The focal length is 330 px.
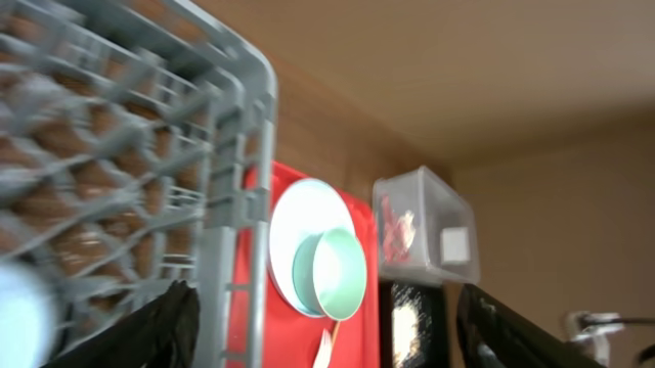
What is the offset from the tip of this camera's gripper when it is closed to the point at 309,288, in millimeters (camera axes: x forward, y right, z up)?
(305, -22, -92)

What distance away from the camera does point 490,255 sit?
0.999 metres

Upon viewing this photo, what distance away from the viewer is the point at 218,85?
346mm

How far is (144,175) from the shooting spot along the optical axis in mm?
292

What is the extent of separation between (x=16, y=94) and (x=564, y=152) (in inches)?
43.20

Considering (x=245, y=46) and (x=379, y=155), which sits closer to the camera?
(x=245, y=46)

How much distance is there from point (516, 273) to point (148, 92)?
39.68 inches

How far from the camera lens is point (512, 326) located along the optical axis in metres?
0.068

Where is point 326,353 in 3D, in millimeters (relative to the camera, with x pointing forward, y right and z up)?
(438, -2, -223)

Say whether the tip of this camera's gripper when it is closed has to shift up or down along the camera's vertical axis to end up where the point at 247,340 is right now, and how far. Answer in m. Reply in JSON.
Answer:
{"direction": "down", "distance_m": 0.085}

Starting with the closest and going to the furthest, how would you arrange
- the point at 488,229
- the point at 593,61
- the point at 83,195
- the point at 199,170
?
the point at 83,195, the point at 199,170, the point at 593,61, the point at 488,229

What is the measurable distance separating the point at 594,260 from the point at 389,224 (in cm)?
60.7

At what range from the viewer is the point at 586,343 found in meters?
0.435

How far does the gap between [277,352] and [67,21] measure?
0.379 metres

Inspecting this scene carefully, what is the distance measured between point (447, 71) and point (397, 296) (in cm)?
42.1

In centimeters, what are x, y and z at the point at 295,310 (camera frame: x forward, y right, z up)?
(41.9, -4.2, -15.8)

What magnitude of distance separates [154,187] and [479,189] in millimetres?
983

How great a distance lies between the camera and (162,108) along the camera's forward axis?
316 millimetres

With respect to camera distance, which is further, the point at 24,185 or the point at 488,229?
the point at 488,229

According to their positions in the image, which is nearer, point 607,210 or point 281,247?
point 281,247

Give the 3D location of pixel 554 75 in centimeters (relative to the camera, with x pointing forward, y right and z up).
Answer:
(57.9, 39.8, 19.4)

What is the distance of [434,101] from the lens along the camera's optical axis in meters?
0.655

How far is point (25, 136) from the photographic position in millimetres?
235

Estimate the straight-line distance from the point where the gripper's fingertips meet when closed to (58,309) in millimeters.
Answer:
234

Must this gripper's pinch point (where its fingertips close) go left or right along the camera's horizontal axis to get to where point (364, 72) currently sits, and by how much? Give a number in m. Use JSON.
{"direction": "right", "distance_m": 0.061}

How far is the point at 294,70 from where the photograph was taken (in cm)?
52.4

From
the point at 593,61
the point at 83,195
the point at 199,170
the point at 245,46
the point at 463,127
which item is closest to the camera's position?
the point at 83,195
